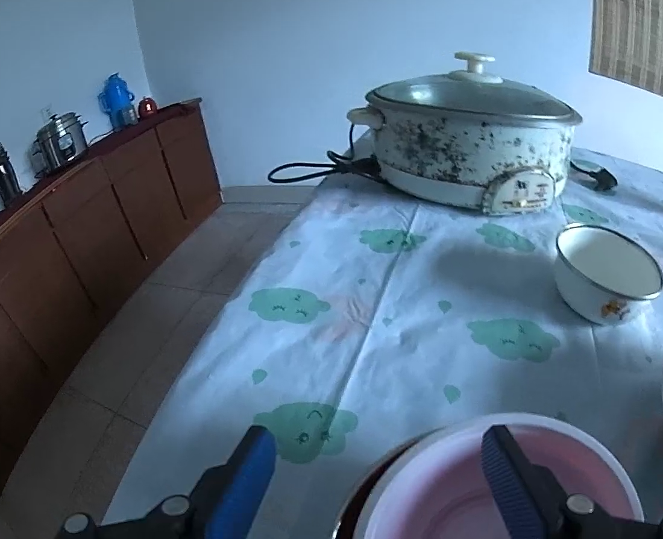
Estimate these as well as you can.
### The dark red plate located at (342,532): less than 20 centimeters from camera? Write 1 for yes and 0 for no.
1

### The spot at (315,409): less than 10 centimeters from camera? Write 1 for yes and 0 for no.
0

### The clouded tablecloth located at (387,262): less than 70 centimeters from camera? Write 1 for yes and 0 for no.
1

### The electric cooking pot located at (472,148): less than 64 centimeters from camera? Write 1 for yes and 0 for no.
1

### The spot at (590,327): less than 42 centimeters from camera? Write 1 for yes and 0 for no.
1

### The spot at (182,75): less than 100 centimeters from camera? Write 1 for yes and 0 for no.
0

